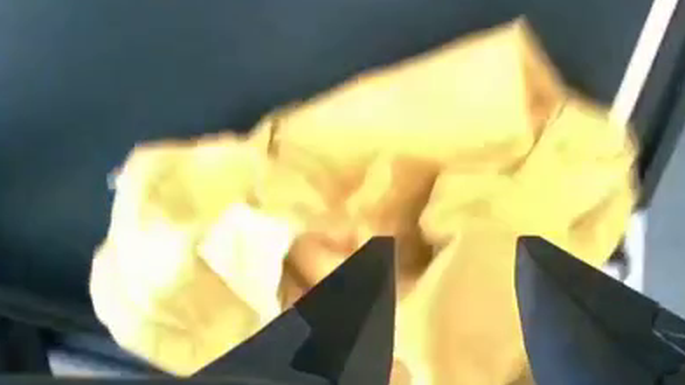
Length of the straight line joining the surface at [124, 95] and the surface at [345, 49]? (Unit: centimeters) Answer: Roughly 9.0 cm
Depth to the surface at [345, 49], please. (Unit: centimeters) Answer: Roughly 21.3 cm
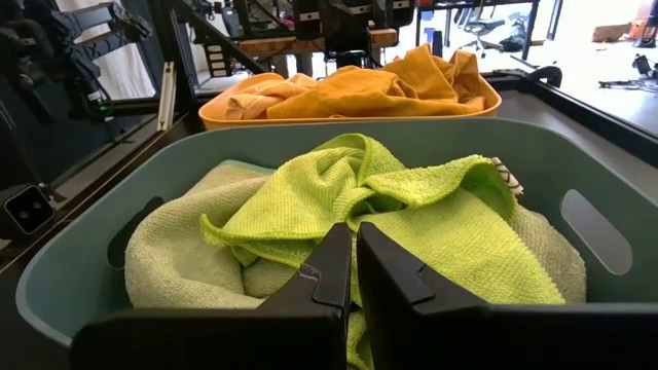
Length of the straight line joining the surface at [301, 116] and the surface at [160, 224]? (Unit: centimeters) Answer: Roughly 15.1 cm
Depth to the surface at [68, 24], please. (Unit: centimeters) Answer: Roughly 81.3 cm
